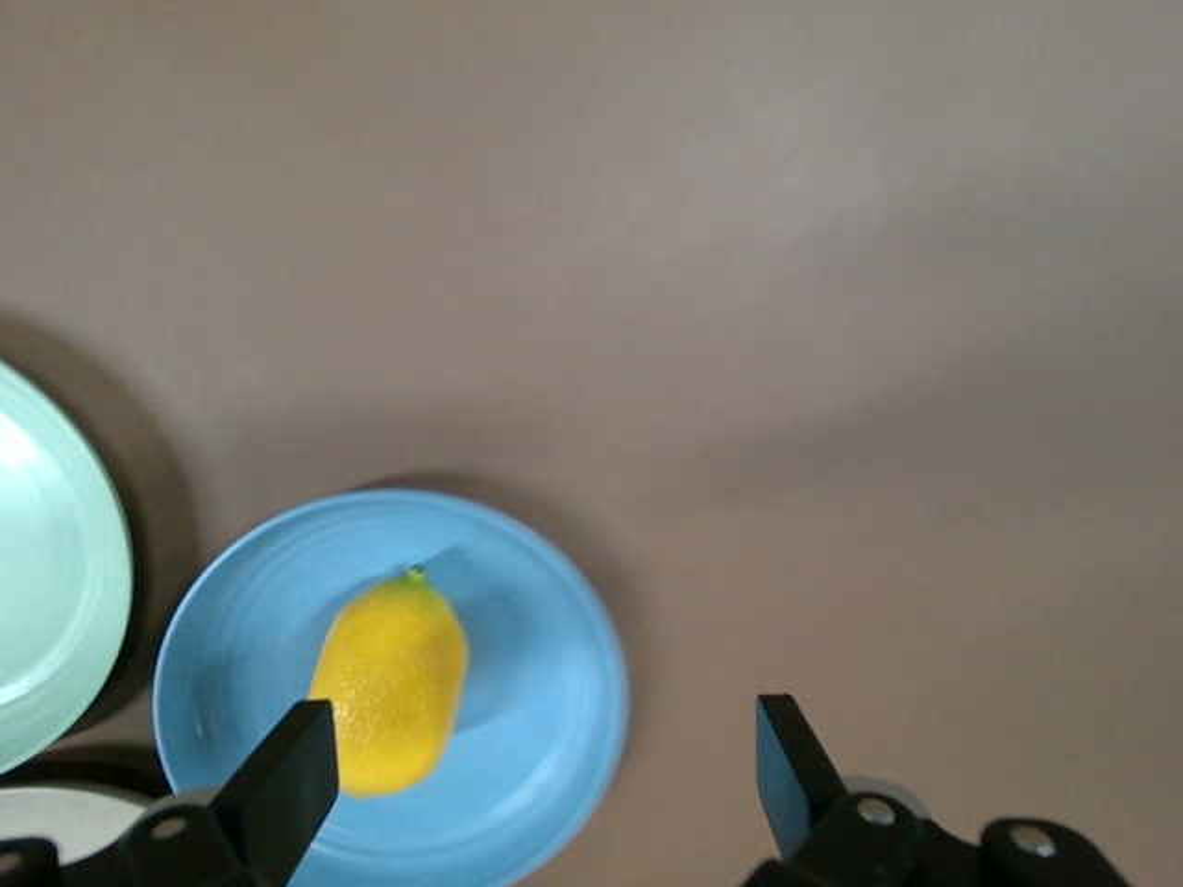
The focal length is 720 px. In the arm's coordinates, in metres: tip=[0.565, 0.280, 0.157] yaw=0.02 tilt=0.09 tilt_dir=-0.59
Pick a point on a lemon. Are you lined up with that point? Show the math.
Lemon: at (392, 666)
Going straight down, the gripper lands at: (543, 538)
Offset right in the picture ≈ -0.057 m
Offset up in the picture ≈ -0.036 m
Picture right, in the arm's axes = (cos(yaw), sin(yaw)) = (cos(0.02), sin(0.02)) = (1.000, 0.020)
Picture up, in the arm's axes = (-sin(yaw), cos(yaw)) = (-0.020, 1.000)
Move = offset right × picture right + offset up × picture up = -0.057 × (1.000, 0.020) + (-0.036) × (-0.020, 1.000) = (-0.056, -0.037) m
Target = tip + move = (0.565, 0.280) + (-0.056, -0.037) = (0.509, 0.243) m
Length of the move = √((-0.056)² + (-0.037)²) = 0.067 m
Lined up (within 0.02 m)? 0.067 ≥ 0.02, so no
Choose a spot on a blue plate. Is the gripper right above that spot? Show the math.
Blue plate: at (520, 780)
Going straight down, the gripper lands at: (543, 538)
Offset right in the picture ≈ -0.013 m
Offset up in the picture ≈ -0.119 m
Picture right, in the arm's axes = (cos(yaw), sin(yaw)) = (cos(0.02), sin(0.02)) = (1.000, 0.020)
Picture up, in the arm's axes = (-sin(yaw), cos(yaw)) = (-0.020, 1.000)
Move = offset right × picture right + offset up × picture up = -0.013 × (1.000, 0.020) + (-0.119) × (-0.020, 1.000) = (-0.011, -0.119) m
Target = tip + move = (0.565, 0.280) + (-0.011, -0.119) = (0.554, 0.161) m
Length of the move = √((-0.011)² + (-0.119)²) = 0.120 m
Lined up (within 0.02 m)? 0.120 ≥ 0.02, so no
